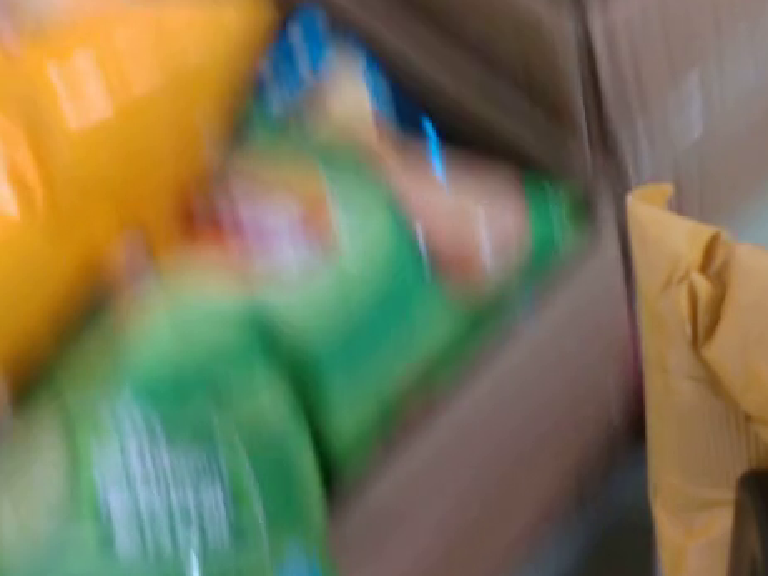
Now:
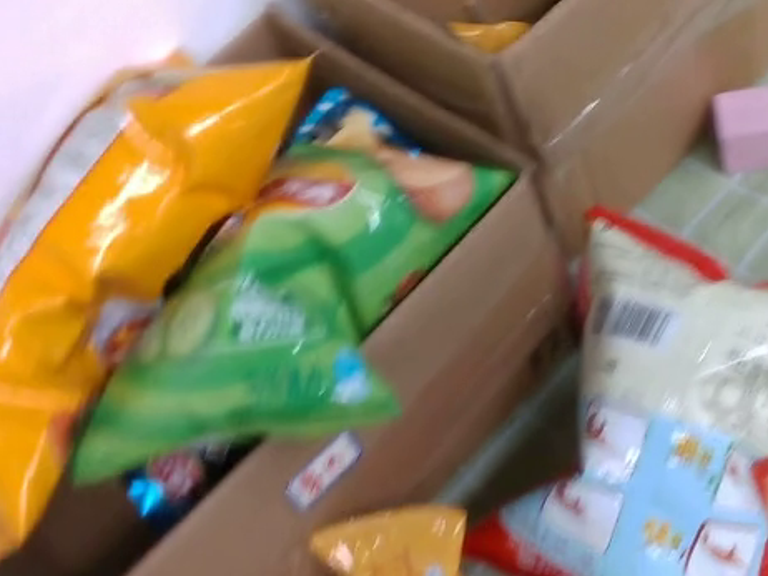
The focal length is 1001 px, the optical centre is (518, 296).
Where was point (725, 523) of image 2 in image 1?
out of view
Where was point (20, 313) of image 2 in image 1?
out of view
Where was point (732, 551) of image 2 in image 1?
out of view
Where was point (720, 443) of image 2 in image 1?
out of view
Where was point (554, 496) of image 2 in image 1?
out of view
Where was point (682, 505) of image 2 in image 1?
out of view
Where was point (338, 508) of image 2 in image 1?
out of view
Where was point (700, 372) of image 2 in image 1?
out of view
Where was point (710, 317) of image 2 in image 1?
out of view
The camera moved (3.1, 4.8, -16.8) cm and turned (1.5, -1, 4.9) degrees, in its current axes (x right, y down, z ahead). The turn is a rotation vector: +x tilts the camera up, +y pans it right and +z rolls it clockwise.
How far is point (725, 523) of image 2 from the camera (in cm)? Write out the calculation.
Match in image 1: out of view, so can't triangulate
Estimated depth ≈ 43.5 cm
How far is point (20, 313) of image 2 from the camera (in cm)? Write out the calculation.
Match in image 1: out of view, so can't triangulate
Estimated depth ≈ 37.7 cm
